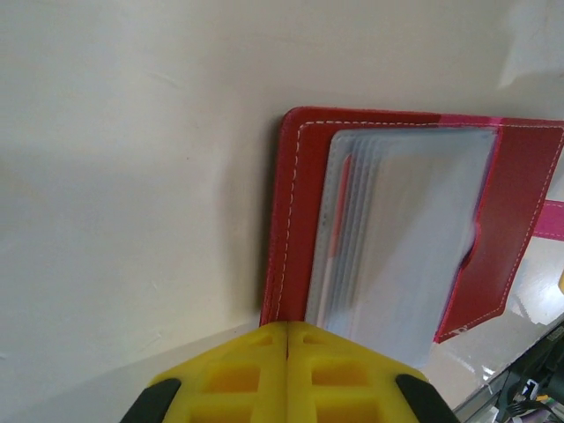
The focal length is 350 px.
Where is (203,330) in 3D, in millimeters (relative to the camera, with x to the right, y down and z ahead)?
(-19, 28, 83)

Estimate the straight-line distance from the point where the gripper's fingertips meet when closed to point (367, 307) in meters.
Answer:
0.026

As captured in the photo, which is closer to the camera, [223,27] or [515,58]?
[223,27]

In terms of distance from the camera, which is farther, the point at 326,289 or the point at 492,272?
the point at 492,272

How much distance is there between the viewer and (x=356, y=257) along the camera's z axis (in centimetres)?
9.0

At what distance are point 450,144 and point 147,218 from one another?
3.23 inches

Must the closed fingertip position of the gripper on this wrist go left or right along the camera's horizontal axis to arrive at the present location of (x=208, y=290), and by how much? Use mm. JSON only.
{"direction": "left", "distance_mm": 19}

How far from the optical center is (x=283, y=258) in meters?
0.081

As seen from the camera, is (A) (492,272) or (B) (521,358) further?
(B) (521,358)

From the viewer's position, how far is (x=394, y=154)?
8.5 cm

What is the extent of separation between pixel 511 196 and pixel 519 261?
0.053 meters

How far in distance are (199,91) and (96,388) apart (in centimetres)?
6.4

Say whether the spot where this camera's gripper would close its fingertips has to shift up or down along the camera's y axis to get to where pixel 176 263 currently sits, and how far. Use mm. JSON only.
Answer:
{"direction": "up", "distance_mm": 24}

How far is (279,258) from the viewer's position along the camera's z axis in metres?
0.080

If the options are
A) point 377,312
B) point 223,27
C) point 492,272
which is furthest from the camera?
point 492,272

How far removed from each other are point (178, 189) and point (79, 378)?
1.68 inches

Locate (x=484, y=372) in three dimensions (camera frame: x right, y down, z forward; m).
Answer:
(0.150, 0.120, 0.255)

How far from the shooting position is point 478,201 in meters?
0.127

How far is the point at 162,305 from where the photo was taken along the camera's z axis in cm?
7.4

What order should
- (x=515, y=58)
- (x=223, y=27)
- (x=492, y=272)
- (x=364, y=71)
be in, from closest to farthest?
(x=223, y=27) < (x=364, y=71) < (x=515, y=58) < (x=492, y=272)

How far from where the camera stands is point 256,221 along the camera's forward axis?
0.081m

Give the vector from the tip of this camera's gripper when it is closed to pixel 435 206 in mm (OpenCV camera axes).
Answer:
(45, -36, 10)

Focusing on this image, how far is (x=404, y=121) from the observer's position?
9.0 cm

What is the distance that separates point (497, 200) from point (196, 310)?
0.411ft

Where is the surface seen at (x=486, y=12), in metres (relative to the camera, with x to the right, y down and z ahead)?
(0.063, -0.061, 0.106)

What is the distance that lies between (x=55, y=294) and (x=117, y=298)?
0.011 metres

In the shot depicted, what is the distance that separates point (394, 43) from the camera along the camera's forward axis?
0.286ft
